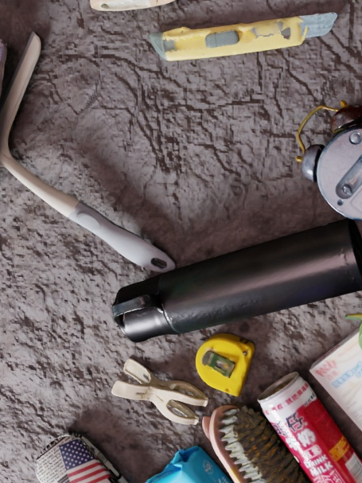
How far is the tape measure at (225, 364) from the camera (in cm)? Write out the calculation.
Endpoints: (233, 334), (213, 388)
True size ≈ 5.8 cm
Size in the image = √((233 - 213)² + (388 - 334)²) = 58 px
Focal length ≈ 730 px
Depth = focal length · true size / size in the image = 730 · 5.8 / 58 = 73.0 cm
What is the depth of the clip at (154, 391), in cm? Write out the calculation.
Endpoints: (123, 366), (207, 404)
True size ≈ 9.7 cm
Size in the image = √((207 - 123)² + (404 - 366)²) = 92 px
Depth = focal length · true size / size in the image = 730 · 9.7 / 92 = 77.0 cm
